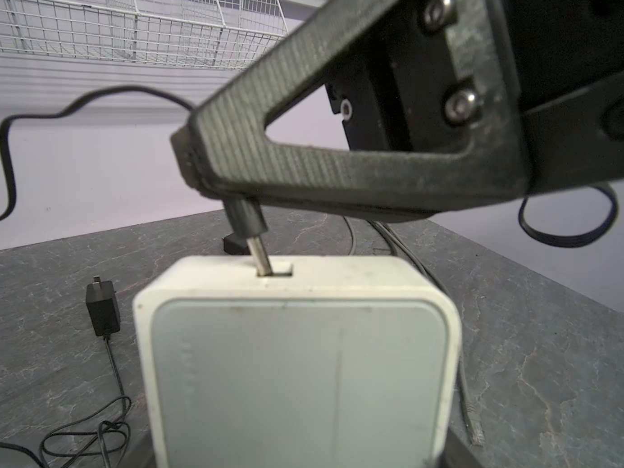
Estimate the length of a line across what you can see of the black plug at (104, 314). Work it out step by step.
True span ≈ 6.8 cm
Edge pixels: (95, 276), (109, 335)
Apparent span = √((109 - 95)² + (335 - 276)²) = 61 px
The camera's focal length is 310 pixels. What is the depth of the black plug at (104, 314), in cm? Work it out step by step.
Depth = focal length × true span / apparent span = 310 × 6.8 / 61 = 34.6 cm
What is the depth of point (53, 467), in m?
0.248
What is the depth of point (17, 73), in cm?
43.2
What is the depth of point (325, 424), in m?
0.069
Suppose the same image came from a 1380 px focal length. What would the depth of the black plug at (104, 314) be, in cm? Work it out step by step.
Depth = focal length × true span / apparent span = 1380 × 6.8 / 61 = 153.8 cm
